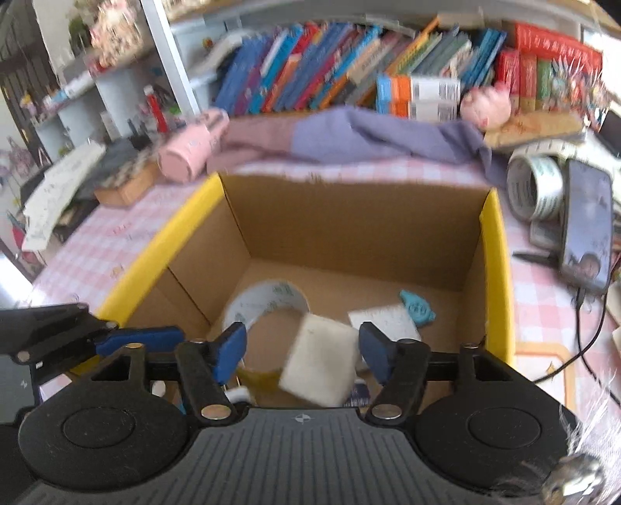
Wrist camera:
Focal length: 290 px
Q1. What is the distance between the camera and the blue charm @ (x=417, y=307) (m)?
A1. The camera is 0.240 meters from the blue charm @ (x=417, y=307).

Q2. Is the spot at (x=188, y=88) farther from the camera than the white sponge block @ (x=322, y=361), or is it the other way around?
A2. The spot at (x=188, y=88) sits farther back.

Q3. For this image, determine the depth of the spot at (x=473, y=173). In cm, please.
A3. The spot at (x=473, y=173) sits about 38.2 centimeters away.

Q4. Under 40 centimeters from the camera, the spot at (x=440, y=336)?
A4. Yes

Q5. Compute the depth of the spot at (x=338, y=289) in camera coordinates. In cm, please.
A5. 28.9 centimeters, roughly.

